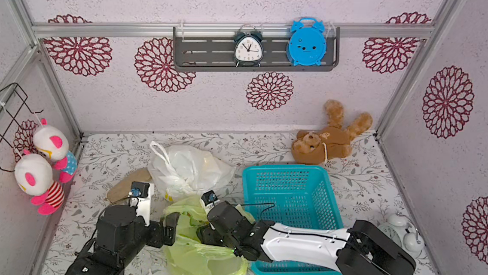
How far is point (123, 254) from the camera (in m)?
0.603
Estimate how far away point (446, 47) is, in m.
0.947
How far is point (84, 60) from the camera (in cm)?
103.9
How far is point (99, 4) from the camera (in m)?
0.905
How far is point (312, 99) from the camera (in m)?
1.179
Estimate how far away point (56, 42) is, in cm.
98.7
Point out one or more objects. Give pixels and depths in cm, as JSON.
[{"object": "brown teddy bear", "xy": [309, 149], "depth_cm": 107.5}, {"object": "dark green alarm clock", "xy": [248, 47], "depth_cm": 91.5}, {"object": "blue alarm clock", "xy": [306, 42], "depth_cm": 91.7}]
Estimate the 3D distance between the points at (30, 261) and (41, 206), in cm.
18.1
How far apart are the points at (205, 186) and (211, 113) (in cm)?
34.1
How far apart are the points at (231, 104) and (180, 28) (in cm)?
35.4
